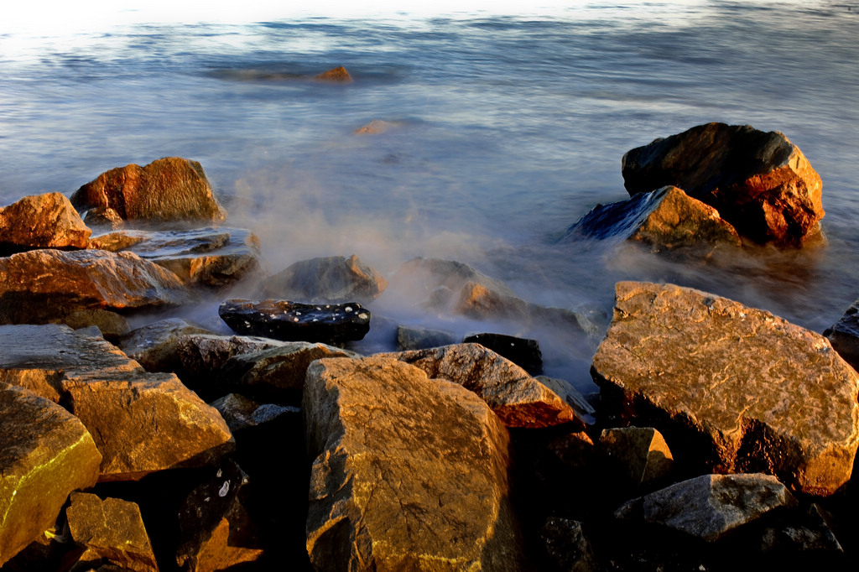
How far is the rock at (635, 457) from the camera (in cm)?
232.6
